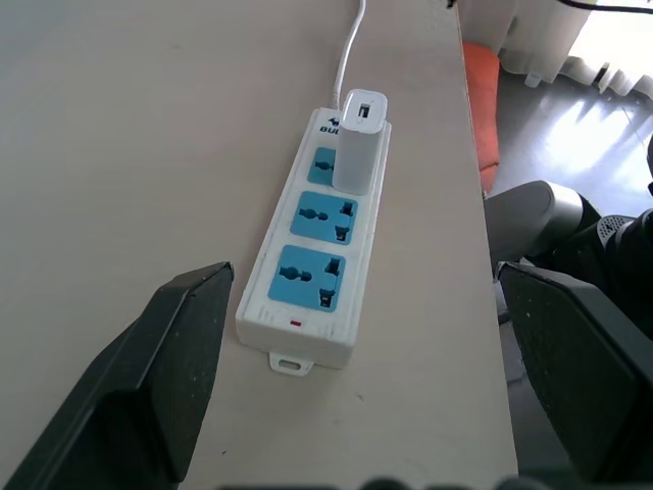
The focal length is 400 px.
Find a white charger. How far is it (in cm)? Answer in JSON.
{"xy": [363, 123], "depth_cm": 20.5}
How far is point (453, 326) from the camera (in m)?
0.230
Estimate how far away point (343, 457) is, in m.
0.187
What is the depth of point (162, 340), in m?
0.064
